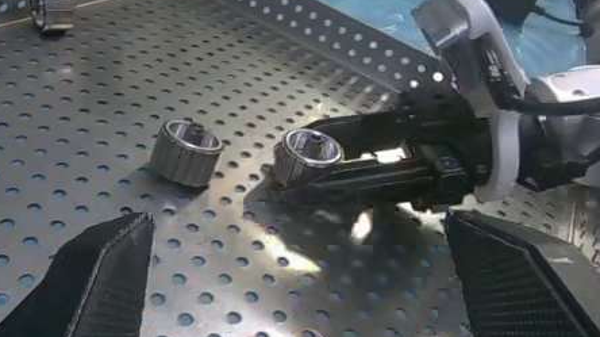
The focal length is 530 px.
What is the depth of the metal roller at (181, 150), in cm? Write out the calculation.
True size ≈ 3.2 cm
Edges: (156, 140), (215, 165)
Size in the image = √((215 − 156)² + (165 − 140)²) = 64 px
Depth = focal length × true size / size in the image = 530 × 3.2 / 64 = 26.5 cm
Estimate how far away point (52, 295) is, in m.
0.070
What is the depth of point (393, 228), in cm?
29.3
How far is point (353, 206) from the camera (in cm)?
29.9
